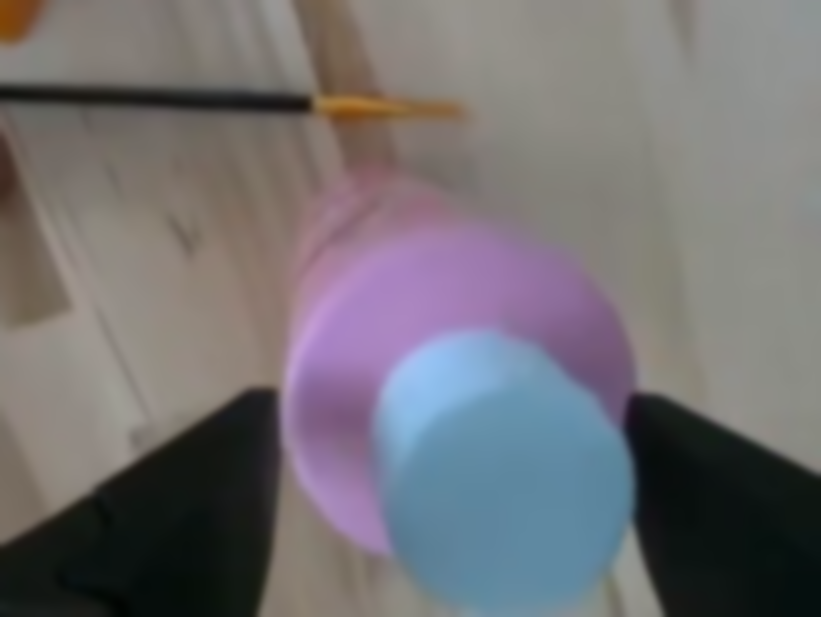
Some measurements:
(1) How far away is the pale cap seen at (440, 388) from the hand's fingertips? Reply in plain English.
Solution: My estimate: 3.0 cm.
